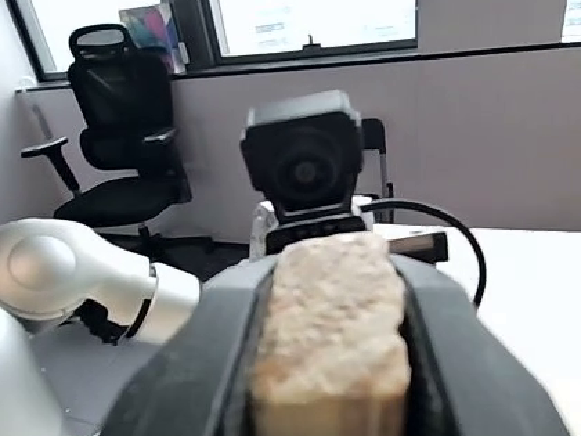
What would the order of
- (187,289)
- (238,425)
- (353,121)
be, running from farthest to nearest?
(187,289) > (353,121) > (238,425)

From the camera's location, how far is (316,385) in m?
0.065

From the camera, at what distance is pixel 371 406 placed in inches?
2.49

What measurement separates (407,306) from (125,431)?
5.0 cm

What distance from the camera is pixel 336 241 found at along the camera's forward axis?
0.097 meters

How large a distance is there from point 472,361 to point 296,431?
0.030 m

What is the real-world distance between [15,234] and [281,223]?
233 mm

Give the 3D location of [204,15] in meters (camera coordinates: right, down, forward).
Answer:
(-0.355, -0.837, 1.875)

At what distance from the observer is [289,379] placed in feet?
0.219

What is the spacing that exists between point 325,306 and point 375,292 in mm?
10

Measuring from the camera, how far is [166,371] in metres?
0.066

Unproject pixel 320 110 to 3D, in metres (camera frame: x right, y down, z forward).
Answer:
(0.013, -0.047, 0.187)

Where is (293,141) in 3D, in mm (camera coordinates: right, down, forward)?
(2, -34, 191)

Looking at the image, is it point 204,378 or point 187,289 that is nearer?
point 204,378

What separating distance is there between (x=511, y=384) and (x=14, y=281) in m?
0.359

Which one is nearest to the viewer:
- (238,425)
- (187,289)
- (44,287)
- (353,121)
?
(238,425)

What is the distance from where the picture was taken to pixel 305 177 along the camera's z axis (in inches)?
7.90

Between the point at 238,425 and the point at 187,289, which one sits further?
the point at 187,289

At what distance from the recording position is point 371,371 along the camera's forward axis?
0.214ft

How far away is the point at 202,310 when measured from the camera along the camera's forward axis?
76 mm

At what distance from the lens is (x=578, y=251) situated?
68.6 cm

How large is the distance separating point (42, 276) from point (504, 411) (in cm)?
34.9

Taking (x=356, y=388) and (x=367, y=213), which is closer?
(x=356, y=388)
